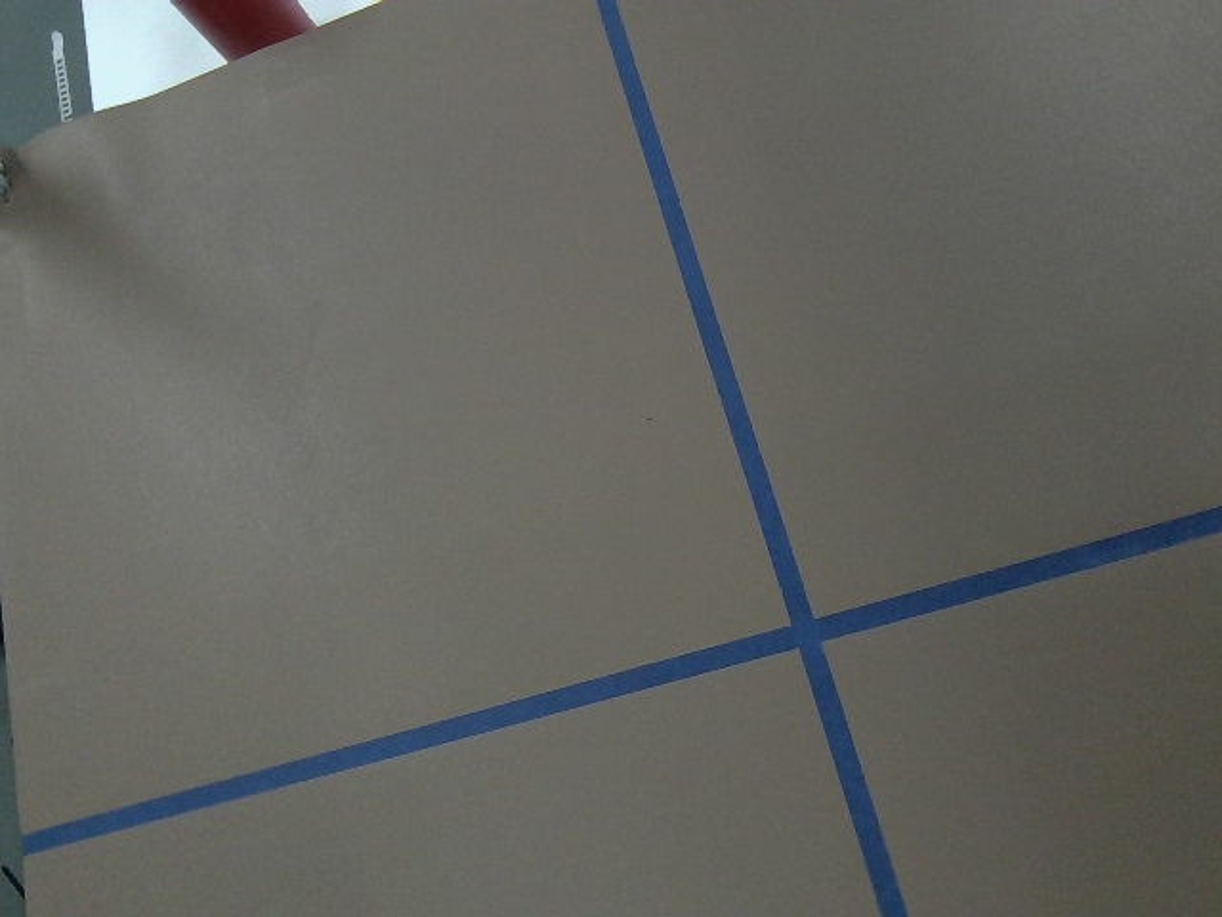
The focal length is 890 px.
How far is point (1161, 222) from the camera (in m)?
0.382
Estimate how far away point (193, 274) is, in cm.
47.9
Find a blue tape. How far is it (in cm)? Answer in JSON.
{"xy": [684, 667], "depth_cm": 38.0}
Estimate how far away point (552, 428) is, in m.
0.417
